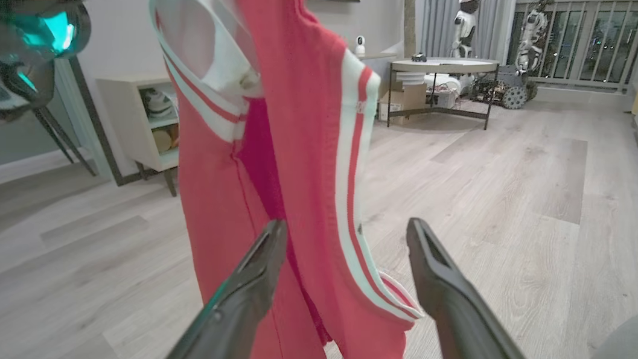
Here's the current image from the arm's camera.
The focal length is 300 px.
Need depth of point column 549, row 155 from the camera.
about 5.4 feet

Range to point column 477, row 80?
about 10.1 feet

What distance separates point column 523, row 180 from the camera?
about 4.5 feet

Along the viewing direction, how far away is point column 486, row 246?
about 3.2 feet

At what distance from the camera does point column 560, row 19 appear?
about 9.5 feet

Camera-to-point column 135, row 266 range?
about 3.3 feet

